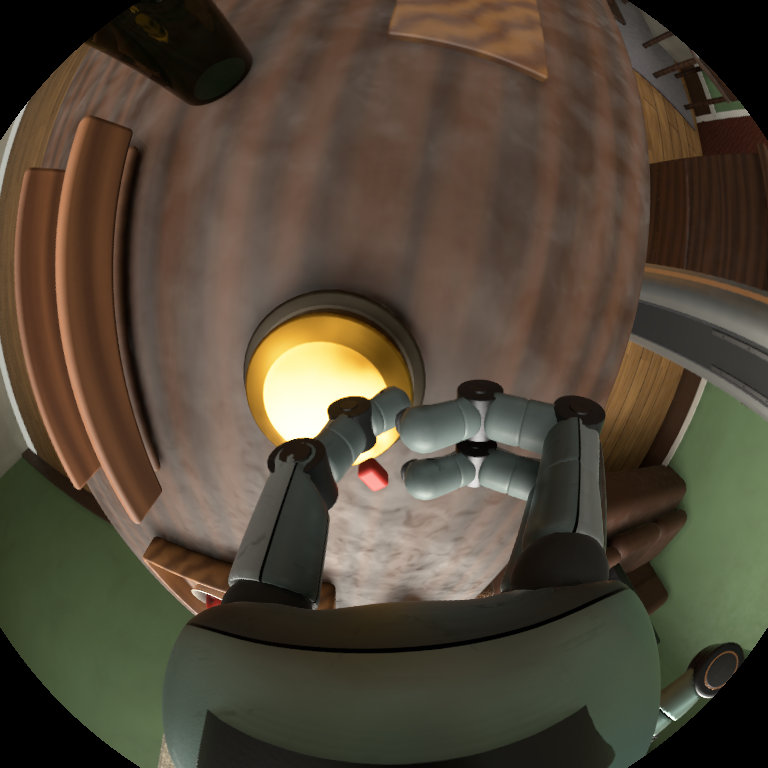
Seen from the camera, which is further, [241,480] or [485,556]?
[485,556]

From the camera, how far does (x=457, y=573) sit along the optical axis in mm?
298

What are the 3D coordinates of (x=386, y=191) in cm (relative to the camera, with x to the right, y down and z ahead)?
(0.1, -11.2, 13.3)

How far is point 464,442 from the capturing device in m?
0.099

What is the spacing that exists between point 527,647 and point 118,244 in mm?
273

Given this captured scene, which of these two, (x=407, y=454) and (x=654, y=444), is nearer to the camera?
(x=407, y=454)

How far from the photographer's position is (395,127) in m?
0.114

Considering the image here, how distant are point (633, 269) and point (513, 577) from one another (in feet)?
0.824

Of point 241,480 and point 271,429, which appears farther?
point 241,480

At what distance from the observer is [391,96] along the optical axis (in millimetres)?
103

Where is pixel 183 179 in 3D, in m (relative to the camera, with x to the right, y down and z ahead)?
(-0.139, -0.142, 0.115)

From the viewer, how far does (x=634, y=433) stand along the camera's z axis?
123.9 centimetres

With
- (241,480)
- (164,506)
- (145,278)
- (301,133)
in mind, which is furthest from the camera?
(164,506)

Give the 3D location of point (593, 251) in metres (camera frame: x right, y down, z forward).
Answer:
(0.154, -0.098, 0.144)

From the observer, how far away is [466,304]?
16.2cm

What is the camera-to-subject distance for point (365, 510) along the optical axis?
0.766ft

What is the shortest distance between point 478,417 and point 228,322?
0.164 m

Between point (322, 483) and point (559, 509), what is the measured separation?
6.6cm

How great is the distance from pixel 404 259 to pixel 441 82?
13.6 centimetres

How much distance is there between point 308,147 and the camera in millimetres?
118

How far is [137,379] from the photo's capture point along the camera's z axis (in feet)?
0.571

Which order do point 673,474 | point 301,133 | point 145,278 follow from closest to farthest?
point 301,133 < point 145,278 < point 673,474

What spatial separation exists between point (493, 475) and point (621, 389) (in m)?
1.612
